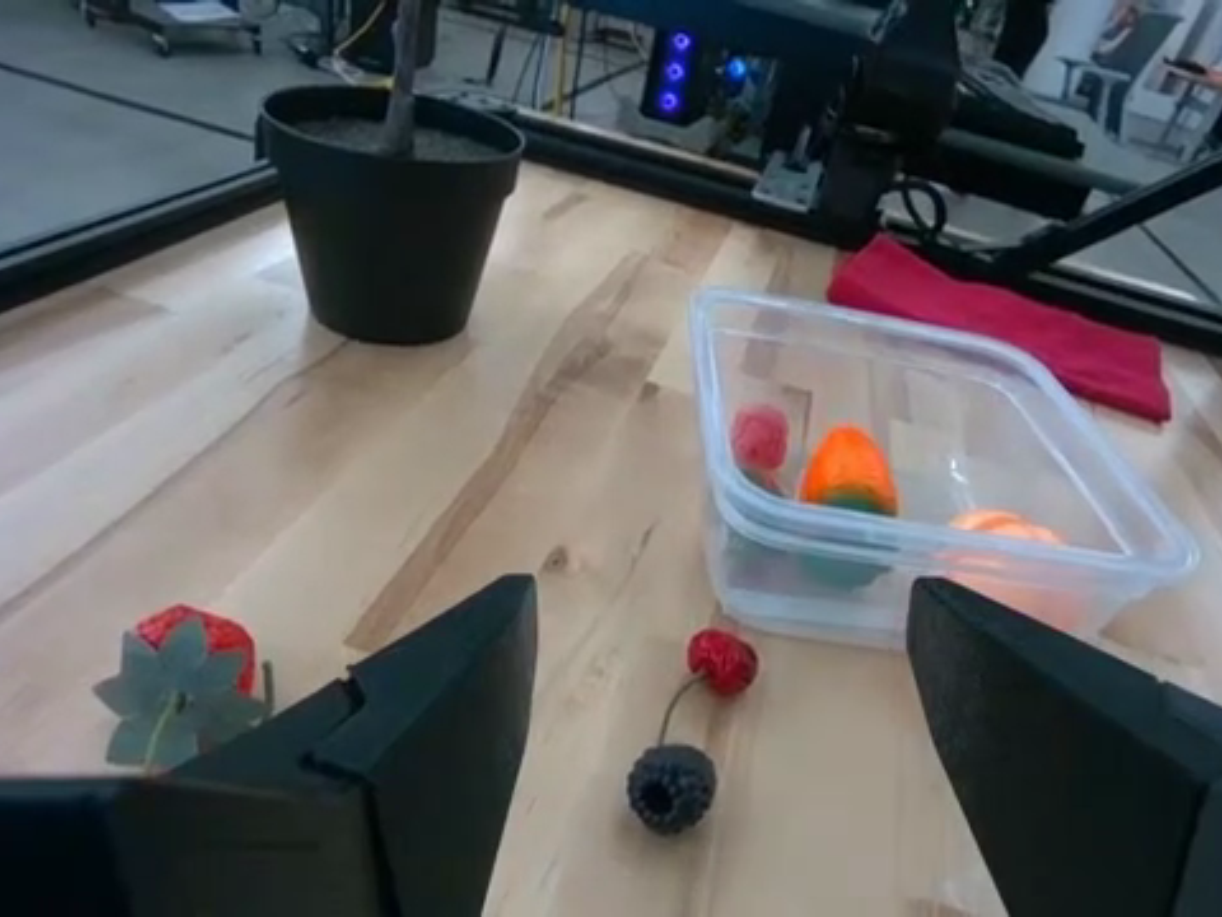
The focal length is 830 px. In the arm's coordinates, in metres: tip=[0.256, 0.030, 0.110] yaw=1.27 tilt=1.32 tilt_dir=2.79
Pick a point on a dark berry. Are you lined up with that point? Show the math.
Dark berry: at (670, 788)
Spot straight below the gripper: below the picture
Gap right in the picture ~ 0.018 m
Gap up in the picture ~ 0.056 m
Picture right, in the arm's axes = (cos(yaw), sin(yaw)) = (cos(1.27), sin(1.27)) = (0.296, 0.955)
Picture up, in the arm's axes = (-sin(yaw), cos(yaw)) = (-0.955, 0.296)
Move = gap right * picture right + gap up * picture up = 0.018 * (0.296, 0.955) + 0.056 * (-0.955, 0.296) = (-0.048, 0.034) m
New position = tip + move = (0.256, 0.030) + (-0.048, 0.034) = (0.208, 0.064) m
Length of the move = sqrt((-0.048)**2 + 0.034**2) = 0.059 m
Lined up (within 0.02 m)? 0.059 >= 0.02, so no
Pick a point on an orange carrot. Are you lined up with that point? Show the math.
Orange carrot: at (846, 472)
Spot straight below the gripper: below the picture
Gap right in the picture ~ 0.091 m
Gap up in the picture ~ 0.200 m
Picture right, in the arm's axes = (cos(yaw), sin(yaw)) = (cos(1.27), sin(1.27)) = (0.296, 0.955)
Picture up, in the arm's axes = (-sin(yaw), cos(yaw)) = (-0.955, 0.296)
Move = gap right * picture right + gap up * picture up = 0.091 * (0.296, 0.955) + 0.200 * (-0.955, 0.296) = (-0.164, 0.146) m
New position = tip + move = (0.256, 0.030) + (-0.164, 0.146) = (0.092, 0.176) m
Length of the move = sqrt((-0.164)**2 + 0.146**2) = 0.220 m
Lined up (within 0.02 m)? 0.220 >= 0.02, so no
